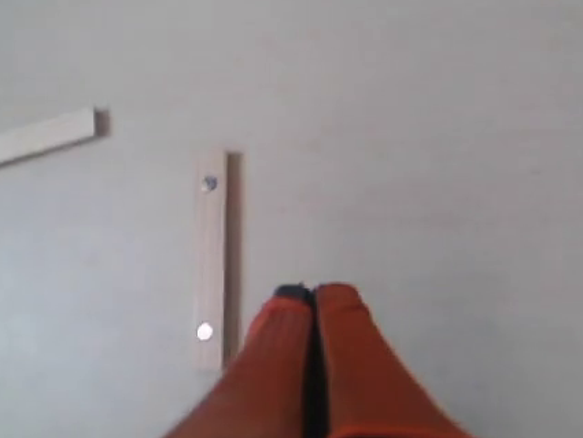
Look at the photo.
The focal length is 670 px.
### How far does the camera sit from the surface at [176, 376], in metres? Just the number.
0.336

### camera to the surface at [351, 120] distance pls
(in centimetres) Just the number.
32.7

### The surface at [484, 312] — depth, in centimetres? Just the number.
29.0

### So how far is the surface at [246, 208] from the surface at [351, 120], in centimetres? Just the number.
6.8

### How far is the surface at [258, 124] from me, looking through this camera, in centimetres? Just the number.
34.5

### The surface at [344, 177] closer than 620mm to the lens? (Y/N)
Y

